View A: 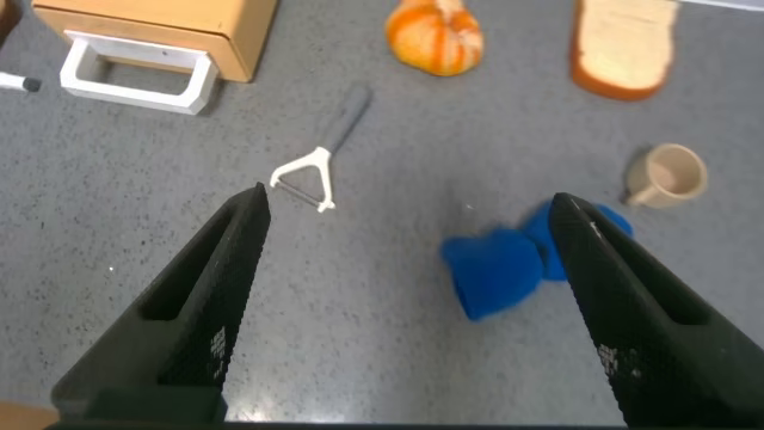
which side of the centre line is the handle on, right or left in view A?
Left
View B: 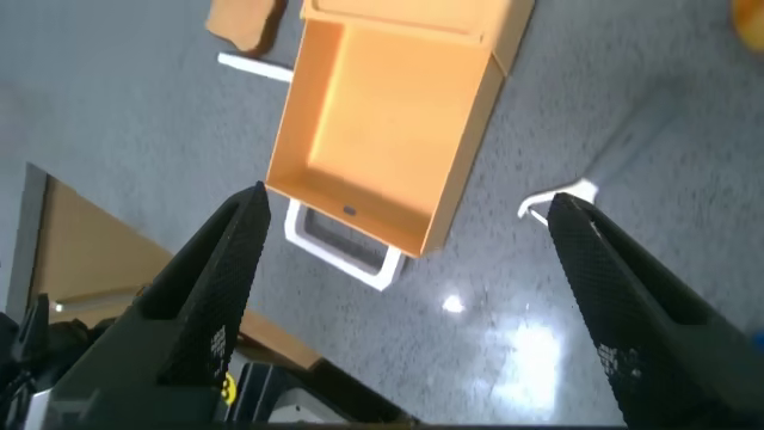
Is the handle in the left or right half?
Right
